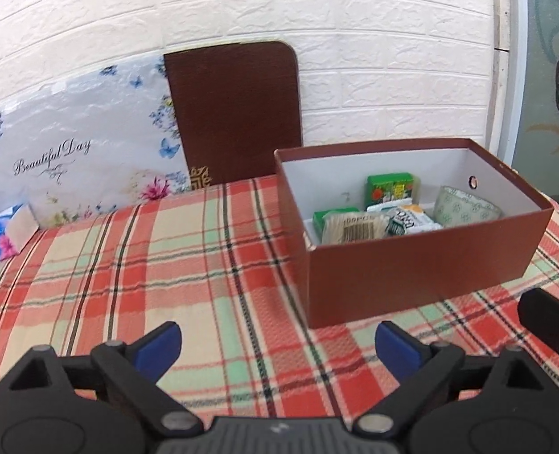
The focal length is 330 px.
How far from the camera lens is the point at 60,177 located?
1.650 ft

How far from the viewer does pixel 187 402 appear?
247 mm

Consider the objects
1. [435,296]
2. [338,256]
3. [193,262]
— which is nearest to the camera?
[338,256]

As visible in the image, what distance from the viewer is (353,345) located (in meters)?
0.29

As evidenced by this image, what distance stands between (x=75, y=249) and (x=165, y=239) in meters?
0.16

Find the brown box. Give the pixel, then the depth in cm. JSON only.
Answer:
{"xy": [419, 267], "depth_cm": 27.8}

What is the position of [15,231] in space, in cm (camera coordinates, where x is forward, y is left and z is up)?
(45.4, 46.7, 0.0)

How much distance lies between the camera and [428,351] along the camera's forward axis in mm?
95

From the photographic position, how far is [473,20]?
53.0cm

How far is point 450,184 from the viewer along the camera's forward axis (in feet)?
1.49

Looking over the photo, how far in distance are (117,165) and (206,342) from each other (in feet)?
1.23

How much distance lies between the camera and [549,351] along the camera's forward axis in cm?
23.5

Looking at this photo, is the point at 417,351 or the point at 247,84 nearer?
the point at 417,351

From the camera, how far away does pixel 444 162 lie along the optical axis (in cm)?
43.3

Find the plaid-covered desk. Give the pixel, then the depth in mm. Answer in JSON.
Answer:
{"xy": [152, 271], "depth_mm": 398}

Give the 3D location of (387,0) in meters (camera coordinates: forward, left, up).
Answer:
(0.493, -0.200, 0.426)

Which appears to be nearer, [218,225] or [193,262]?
[193,262]

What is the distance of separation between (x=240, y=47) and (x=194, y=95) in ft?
0.35

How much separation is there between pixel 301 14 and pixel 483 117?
49.3 cm

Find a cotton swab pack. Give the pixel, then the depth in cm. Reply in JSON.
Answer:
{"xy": [357, 227], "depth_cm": 35.4}
